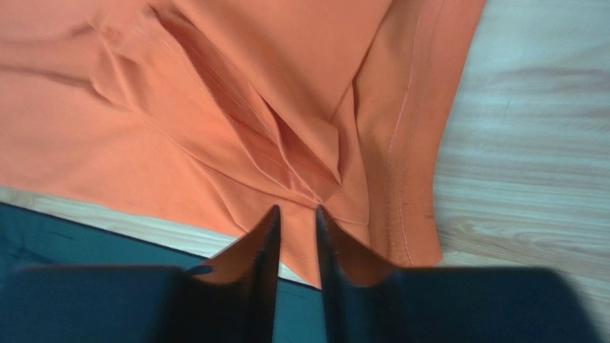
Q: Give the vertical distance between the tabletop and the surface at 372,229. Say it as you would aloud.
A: zero centimetres
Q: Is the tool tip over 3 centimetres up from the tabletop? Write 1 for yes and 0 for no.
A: 1
